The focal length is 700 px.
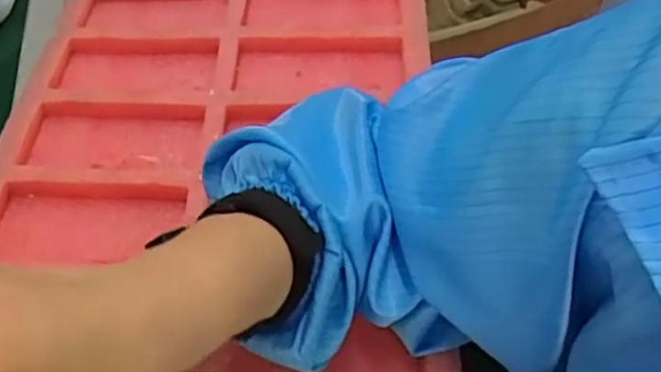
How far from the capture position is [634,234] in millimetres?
239

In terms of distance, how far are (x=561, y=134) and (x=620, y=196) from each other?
4.8 cm

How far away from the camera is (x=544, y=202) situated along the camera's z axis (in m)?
0.294

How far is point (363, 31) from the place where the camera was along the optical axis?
60.1cm

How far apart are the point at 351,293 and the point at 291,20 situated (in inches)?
12.55

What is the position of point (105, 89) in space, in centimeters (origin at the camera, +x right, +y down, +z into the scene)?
(-18.6, -7.9, 55.6)

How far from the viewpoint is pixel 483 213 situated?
0.317 meters

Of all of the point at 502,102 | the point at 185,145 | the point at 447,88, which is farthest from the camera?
the point at 185,145

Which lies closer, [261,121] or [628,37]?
[628,37]

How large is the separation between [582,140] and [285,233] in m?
0.141

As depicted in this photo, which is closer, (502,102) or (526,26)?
(502,102)

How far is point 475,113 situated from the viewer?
0.333 meters

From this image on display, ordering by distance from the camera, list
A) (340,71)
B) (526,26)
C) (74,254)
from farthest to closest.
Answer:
(526,26)
(340,71)
(74,254)

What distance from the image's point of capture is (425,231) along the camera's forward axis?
34.1 cm

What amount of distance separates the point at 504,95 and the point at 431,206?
0.199 ft

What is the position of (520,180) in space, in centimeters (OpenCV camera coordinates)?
(7.7, -0.3, 30.1)

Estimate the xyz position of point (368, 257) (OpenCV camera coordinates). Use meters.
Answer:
(0.018, 0.036, 0.369)

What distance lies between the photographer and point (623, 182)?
0.241 meters

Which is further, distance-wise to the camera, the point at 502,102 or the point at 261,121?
the point at 261,121

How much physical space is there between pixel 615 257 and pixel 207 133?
341 mm

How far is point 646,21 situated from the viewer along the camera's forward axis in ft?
0.889

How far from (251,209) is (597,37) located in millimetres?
168

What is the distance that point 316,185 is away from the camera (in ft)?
1.164
